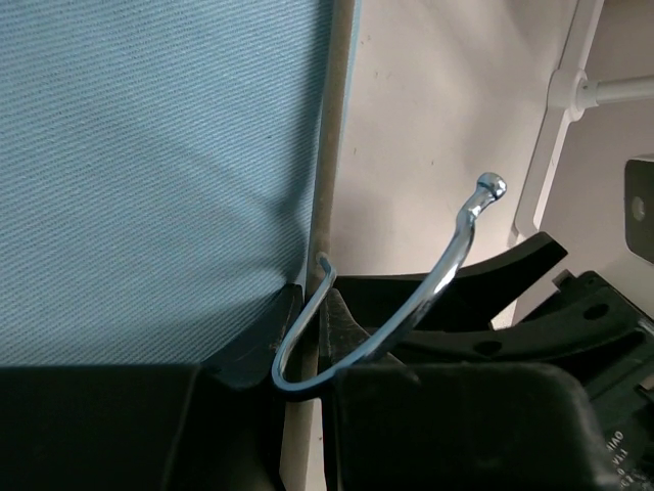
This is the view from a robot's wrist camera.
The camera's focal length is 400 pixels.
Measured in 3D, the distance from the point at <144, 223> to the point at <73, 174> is 0.022m.
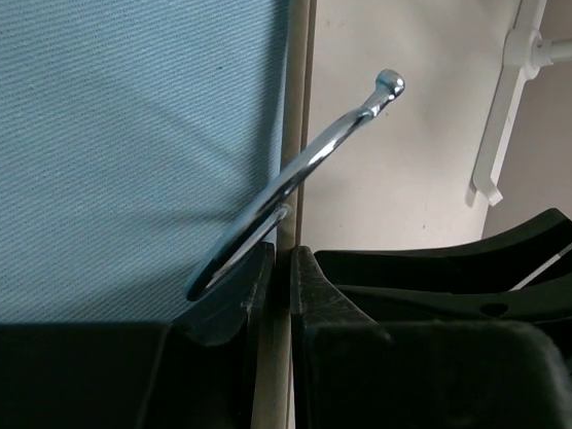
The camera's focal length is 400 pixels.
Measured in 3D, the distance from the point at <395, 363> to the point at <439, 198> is 0.369m.
